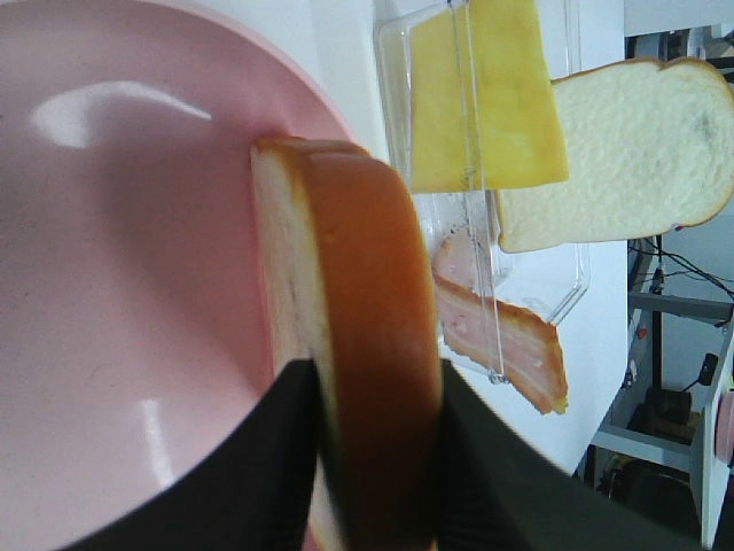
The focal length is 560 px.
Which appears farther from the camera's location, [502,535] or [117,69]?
[117,69]

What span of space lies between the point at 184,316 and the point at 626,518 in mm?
154

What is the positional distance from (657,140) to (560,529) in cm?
30.1

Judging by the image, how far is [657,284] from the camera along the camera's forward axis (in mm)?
3267

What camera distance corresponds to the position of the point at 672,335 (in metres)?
3.13

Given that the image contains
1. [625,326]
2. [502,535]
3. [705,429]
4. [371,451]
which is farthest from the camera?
[705,429]

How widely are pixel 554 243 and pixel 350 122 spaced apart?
0.16 meters

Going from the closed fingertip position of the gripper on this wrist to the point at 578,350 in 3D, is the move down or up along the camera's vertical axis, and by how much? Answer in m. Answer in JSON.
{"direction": "down", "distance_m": 0.062}

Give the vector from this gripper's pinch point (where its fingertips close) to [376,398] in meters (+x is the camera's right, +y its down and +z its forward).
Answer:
(0.002, -0.008, -0.031)

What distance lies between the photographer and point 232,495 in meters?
0.07

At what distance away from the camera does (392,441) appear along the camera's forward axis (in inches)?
3.58

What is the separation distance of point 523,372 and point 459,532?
0.634ft

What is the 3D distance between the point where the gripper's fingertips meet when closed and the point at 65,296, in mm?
95

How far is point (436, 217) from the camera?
0.28 meters

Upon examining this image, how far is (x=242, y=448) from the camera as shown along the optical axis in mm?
83

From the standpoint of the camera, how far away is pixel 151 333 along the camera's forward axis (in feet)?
0.60

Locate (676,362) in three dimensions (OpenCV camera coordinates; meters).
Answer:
(1.703, 0.612, 3.122)

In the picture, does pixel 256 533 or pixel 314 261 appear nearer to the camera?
pixel 256 533

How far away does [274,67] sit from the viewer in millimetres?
179

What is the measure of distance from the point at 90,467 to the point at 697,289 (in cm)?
356.8

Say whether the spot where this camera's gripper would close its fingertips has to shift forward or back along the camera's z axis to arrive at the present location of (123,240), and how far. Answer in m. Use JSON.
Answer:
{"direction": "forward", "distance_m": 0.050}

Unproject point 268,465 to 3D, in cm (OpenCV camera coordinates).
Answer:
(-1.3, 2.9, 7.8)

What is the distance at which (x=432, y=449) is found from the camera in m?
0.09

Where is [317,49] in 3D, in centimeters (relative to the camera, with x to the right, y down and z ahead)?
(-2.0, -8.3, 23.6)

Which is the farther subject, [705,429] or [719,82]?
[705,429]

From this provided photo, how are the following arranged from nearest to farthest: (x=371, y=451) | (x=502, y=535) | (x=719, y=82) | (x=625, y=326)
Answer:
(x=502, y=535), (x=371, y=451), (x=719, y=82), (x=625, y=326)

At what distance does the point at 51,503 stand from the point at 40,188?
0.09 meters
